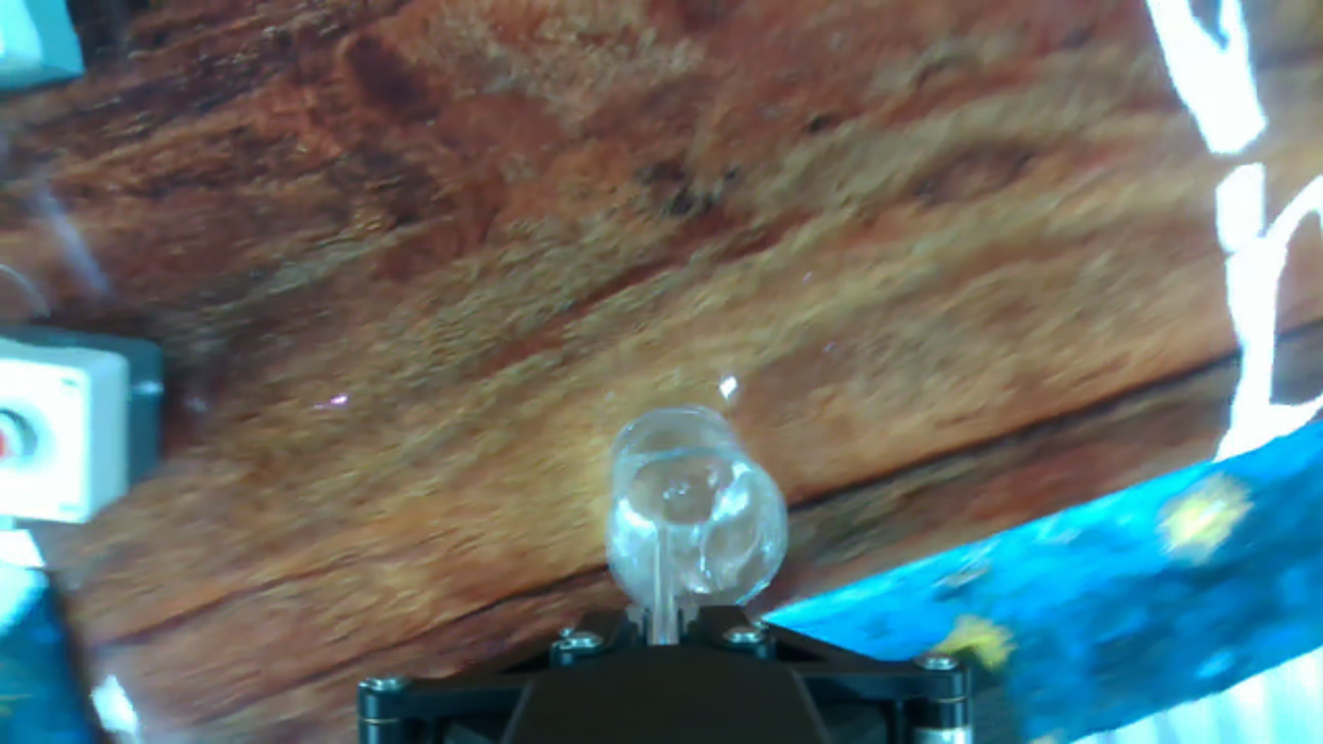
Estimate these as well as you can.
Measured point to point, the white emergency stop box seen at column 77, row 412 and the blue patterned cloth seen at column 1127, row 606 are 60.3cm apart.
